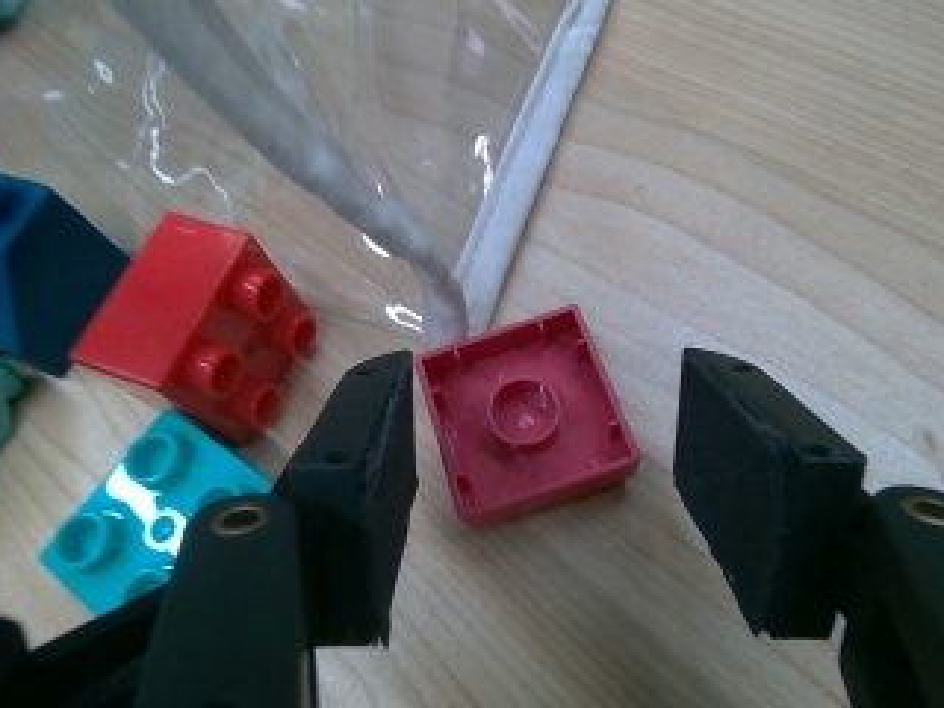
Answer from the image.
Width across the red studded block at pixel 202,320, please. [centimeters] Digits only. 3.5
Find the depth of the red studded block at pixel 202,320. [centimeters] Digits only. 10.7
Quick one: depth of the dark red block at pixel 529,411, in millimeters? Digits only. 115
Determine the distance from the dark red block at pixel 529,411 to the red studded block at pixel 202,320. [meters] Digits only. 0.058
